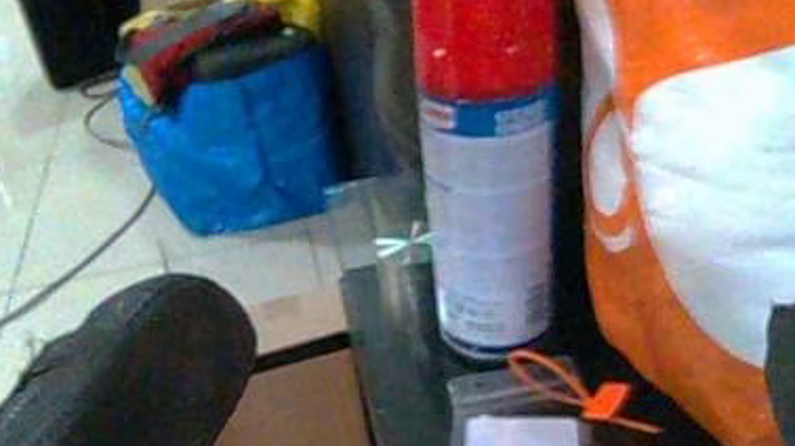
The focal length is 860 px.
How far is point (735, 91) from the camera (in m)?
0.265
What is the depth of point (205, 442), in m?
0.090
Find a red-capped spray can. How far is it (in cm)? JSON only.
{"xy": [484, 26], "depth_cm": 34.0}
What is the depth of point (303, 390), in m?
0.872
